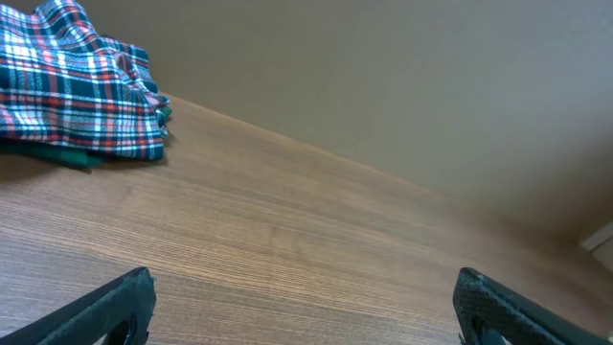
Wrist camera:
how much to nudge the hand left or right for the striped cloth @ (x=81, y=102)
left 228 mm

How far ahead of the fingertips, in the direction they point, is the striped cloth?
240 mm

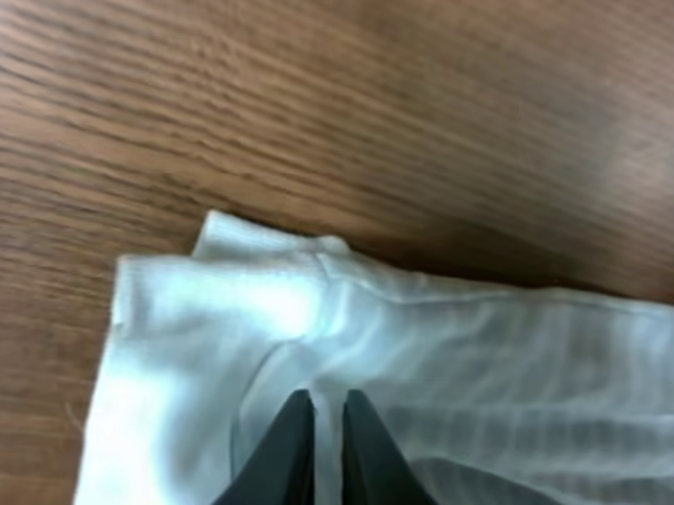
how much to nudge the hand left or right for the garment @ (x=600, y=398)
right 83 mm

How far ahead of the fingertips, in the direction they point, is the garment?
37 mm

